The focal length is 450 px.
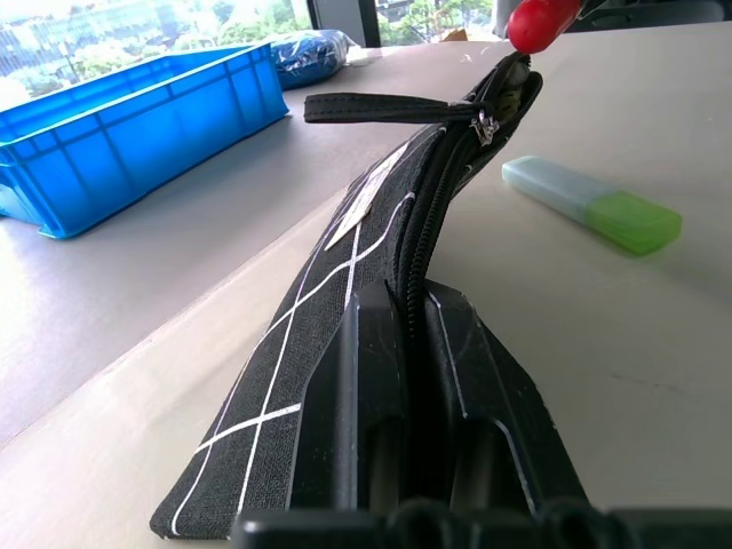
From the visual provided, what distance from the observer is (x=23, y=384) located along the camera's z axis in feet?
0.72

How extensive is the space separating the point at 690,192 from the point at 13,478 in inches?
13.69

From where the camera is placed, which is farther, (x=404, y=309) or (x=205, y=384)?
(x=205, y=384)

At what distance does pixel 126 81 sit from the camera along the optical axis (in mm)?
583

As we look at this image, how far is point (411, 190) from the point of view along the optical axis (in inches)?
4.39

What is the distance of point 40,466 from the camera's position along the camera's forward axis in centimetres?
17.6

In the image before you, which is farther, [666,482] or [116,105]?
[116,105]

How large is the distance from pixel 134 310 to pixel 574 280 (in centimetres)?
23.4

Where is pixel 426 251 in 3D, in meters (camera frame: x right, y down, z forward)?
(0.012, -0.005, 0.094)

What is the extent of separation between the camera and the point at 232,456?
12.4cm

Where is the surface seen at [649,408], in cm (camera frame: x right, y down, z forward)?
(9.5, 4.5, 15.0)

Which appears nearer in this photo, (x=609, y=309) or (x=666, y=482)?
(x=666, y=482)

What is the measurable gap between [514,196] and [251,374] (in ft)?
0.65

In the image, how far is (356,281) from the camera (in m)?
0.12

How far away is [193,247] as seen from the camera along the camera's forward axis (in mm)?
308

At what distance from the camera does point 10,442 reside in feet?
0.62

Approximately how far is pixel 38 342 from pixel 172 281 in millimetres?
77

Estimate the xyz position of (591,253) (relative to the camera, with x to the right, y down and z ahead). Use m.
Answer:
(0.110, -0.011, 0.219)

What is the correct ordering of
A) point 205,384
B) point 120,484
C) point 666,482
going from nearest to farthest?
point 666,482, point 120,484, point 205,384

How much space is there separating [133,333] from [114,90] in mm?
485

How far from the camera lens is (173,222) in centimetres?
35.5

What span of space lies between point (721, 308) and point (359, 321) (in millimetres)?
180

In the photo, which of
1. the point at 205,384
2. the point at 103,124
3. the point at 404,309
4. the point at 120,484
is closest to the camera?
the point at 404,309
